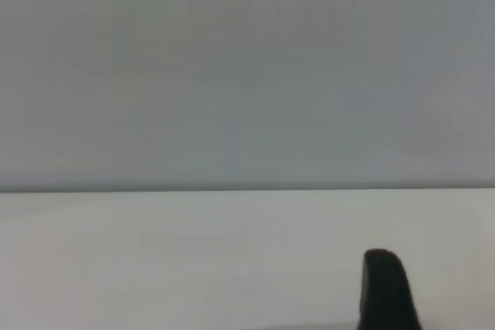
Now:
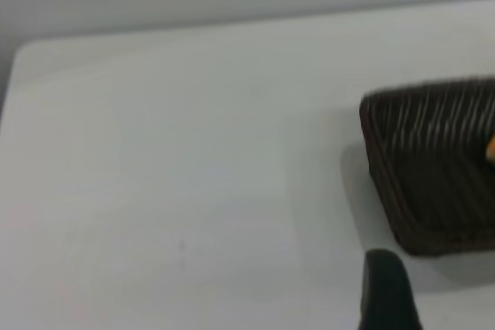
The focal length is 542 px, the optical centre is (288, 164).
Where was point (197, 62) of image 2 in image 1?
[56, 248]
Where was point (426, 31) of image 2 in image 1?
[329, 230]
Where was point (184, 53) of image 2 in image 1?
[42, 233]
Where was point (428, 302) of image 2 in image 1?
out of view
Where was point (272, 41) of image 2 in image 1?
[155, 225]
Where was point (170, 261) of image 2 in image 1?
out of view
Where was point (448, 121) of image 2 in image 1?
out of view
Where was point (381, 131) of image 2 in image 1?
out of view
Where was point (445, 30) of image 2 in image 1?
[350, 231]
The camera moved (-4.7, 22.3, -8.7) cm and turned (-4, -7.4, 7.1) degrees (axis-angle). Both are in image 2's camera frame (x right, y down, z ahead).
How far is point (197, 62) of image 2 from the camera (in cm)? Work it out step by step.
In image 1: (56, 248)
Lens distortion: small
With the camera's turn undone = (56, 248) rotated by (4, 7.4, -7.1) degrees = (146, 229)
Shift in y = 229 − 62 = 167 px
Pixels from centre = 229 − 164 = 65 px
Depth = (focal length × move down − pixels from centre × move ahead) / shift = (542 × 22.3 − 65 × (-8.7)) / 167 = (12086.6 − (-565.5)) / 167 = 12652.1 / 167 = 75.8 cm
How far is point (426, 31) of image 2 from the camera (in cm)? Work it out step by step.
In image 1: (329, 230)
Lens distortion: small
With the camera's turn undone = (329, 230) rotated by (4, 7.4, -7.1) degrees = (406, 183)
Shift in y = 183 − 31 = 152 px
Pixels from centre = 183 − 164 = 19 px
Depth = (focal length × move down − pixels from centre × move ahead) / shift = (542 × 22.3 − 19 × (-8.7)) / 152 = (12086.6 − (-165.3)) / 152 = 12251.9 / 152 = 80.6 cm
